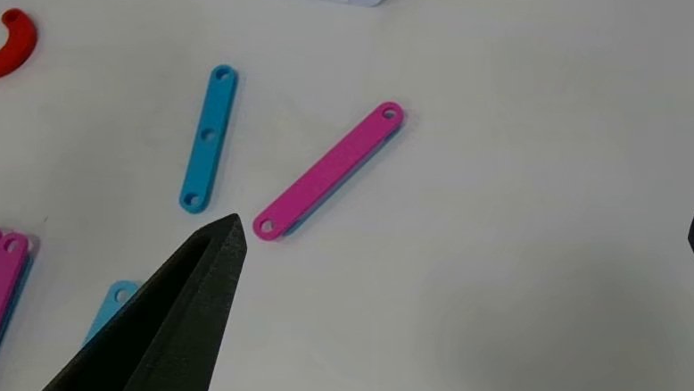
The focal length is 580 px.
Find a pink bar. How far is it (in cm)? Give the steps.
Pixel: (294, 204)
Opposite edges: (258, 237), (400, 107)
Apparent size = √((400 − 258)² + (237 − 107)²) = 193 px
Physical size ≈ 12.9 cm
Depth = focal length × physical size ÷ apparent size = 580 × 12.9 ÷ 193 = 38.8 cm
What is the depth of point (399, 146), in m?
0.404
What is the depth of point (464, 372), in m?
0.345
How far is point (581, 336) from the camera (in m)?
0.348
